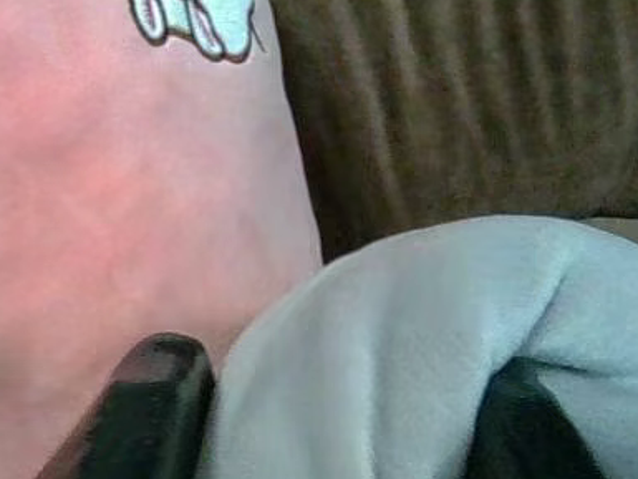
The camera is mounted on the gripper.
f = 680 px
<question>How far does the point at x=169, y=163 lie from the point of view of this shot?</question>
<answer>Approximately 269 millimeters.</answer>
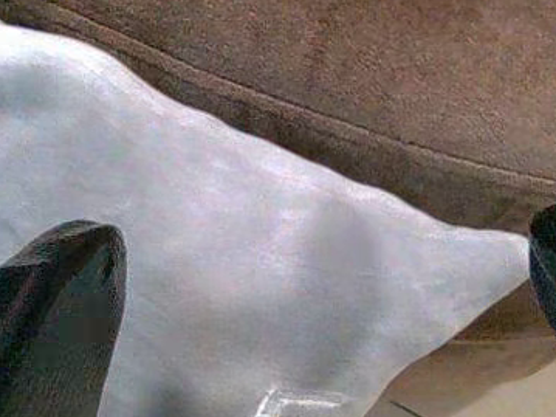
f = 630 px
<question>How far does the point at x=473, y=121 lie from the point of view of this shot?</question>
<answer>Approximately 226 millimeters.</answer>
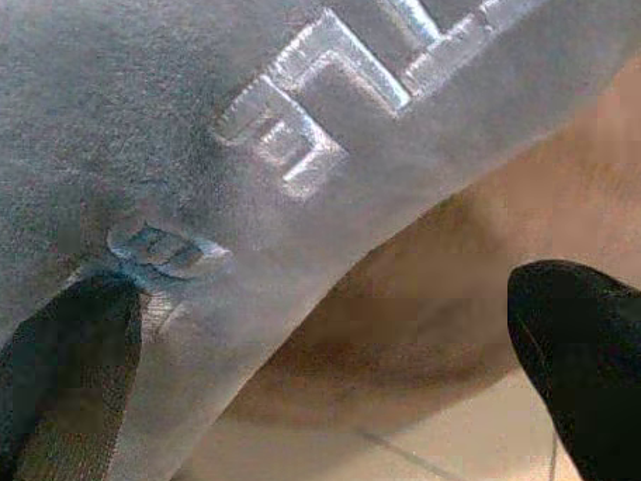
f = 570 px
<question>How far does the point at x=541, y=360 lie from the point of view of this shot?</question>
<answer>Approximately 96 millimeters.</answer>
